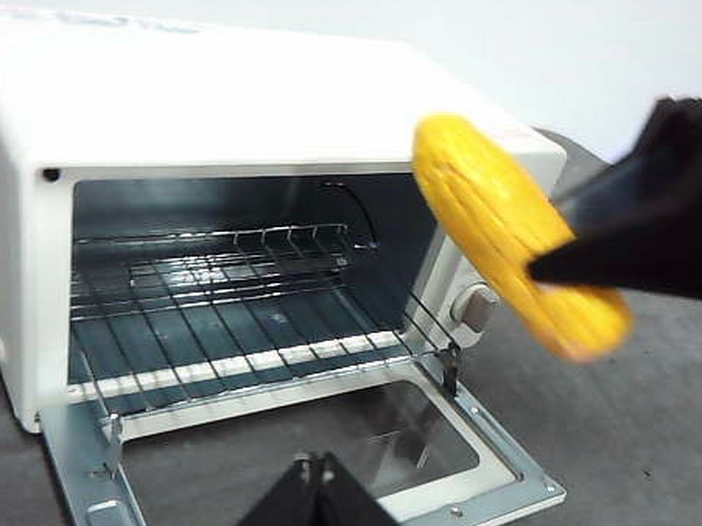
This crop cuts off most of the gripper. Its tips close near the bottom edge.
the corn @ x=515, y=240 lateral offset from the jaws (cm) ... 7.9 to the right
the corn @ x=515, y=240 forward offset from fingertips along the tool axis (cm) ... 17.5
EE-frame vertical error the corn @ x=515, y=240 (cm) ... 0.7 up
